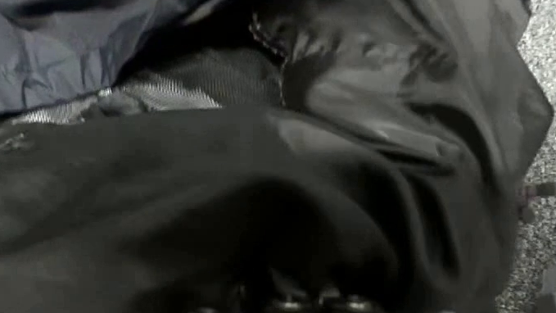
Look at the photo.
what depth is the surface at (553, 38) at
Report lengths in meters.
approx. 1.148 meters
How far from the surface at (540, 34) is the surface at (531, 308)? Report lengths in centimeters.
approx. 50.8 centimeters
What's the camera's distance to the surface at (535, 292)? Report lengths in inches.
approx. 37.6 inches
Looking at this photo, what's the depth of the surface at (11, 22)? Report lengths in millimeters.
approx. 322 millimeters
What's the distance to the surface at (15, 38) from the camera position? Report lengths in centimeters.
approx. 32.0 centimeters
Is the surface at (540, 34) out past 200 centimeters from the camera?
no
